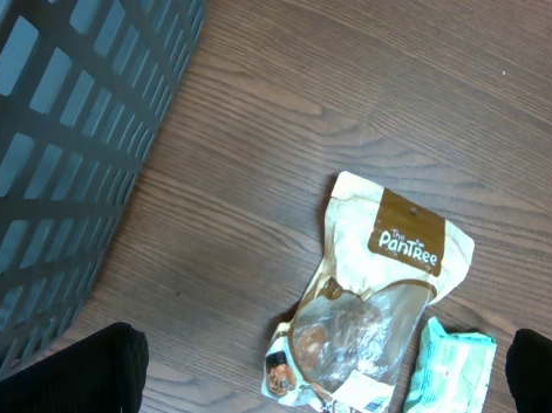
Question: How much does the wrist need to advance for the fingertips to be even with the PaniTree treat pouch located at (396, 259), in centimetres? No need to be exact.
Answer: 21

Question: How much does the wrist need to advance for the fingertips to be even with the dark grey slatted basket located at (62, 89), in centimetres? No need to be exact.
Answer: 10

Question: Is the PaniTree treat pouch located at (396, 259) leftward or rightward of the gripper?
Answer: right

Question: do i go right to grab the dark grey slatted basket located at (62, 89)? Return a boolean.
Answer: False

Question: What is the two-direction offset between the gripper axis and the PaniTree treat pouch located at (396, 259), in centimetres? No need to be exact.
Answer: right: 6 / down: 11

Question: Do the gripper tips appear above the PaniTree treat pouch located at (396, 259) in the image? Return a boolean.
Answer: False

